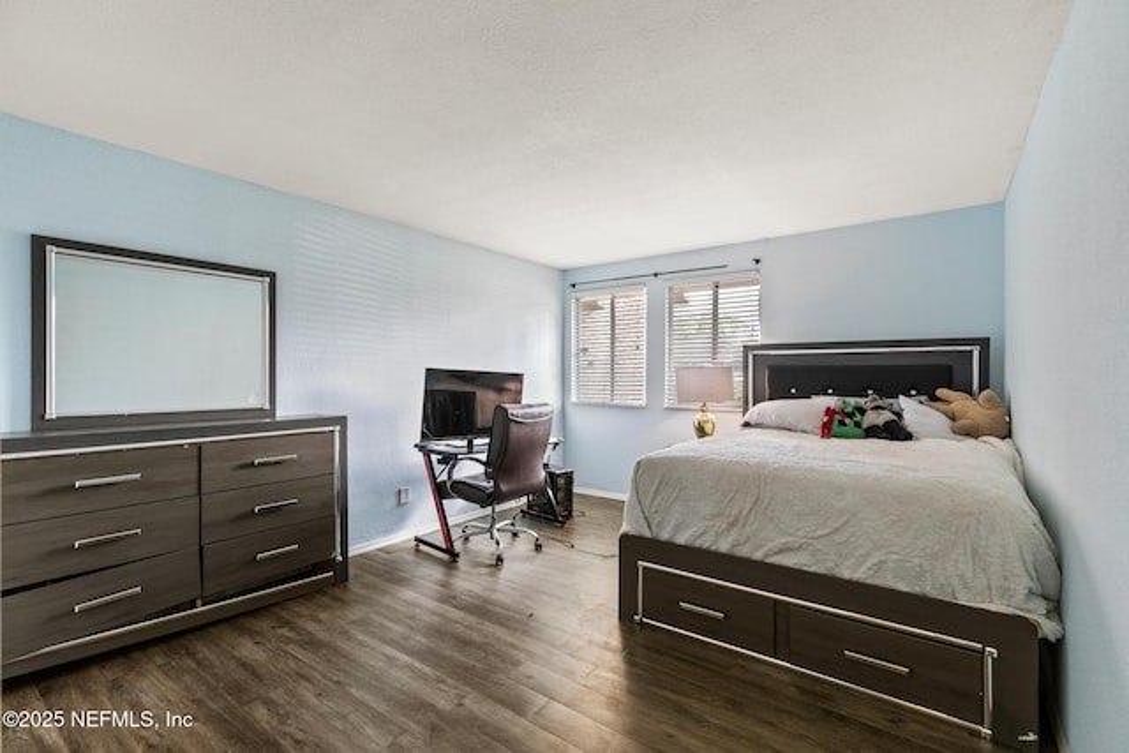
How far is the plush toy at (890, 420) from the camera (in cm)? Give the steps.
Edge pixels: (863, 431), (911, 431)
Actual span ~ 29.6 cm
Apparent span = 911 - 863 = 48 px
Focal length ~ 520 px
Distance from the camera = focal length * actual span / apparent span = 520 * 29.6 / 48 = 320.7 cm
